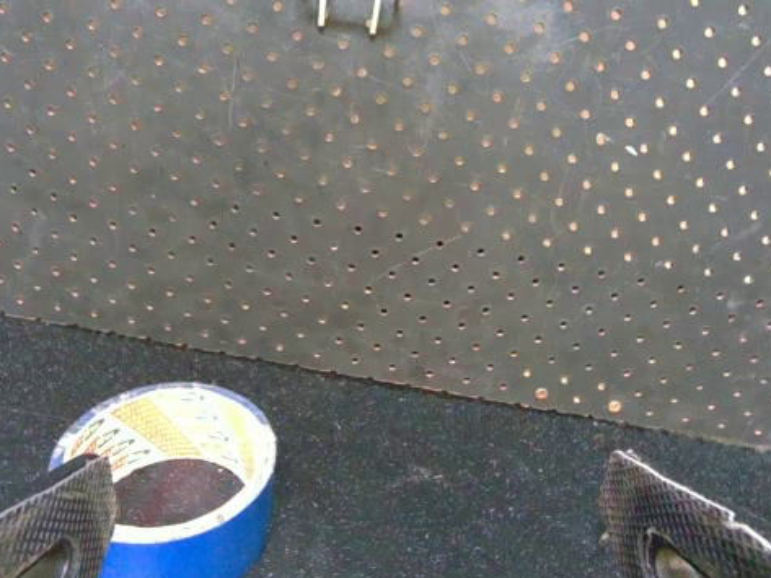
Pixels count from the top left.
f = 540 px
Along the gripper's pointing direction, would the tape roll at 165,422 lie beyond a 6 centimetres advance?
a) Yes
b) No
a) Yes

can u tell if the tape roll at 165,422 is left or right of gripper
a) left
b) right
a) left

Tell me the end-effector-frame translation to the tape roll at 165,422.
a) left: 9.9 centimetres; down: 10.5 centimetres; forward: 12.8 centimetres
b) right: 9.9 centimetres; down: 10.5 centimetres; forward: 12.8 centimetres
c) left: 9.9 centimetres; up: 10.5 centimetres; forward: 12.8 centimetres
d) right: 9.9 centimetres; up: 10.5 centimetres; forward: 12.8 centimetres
a) left: 9.9 centimetres; down: 10.5 centimetres; forward: 12.8 centimetres

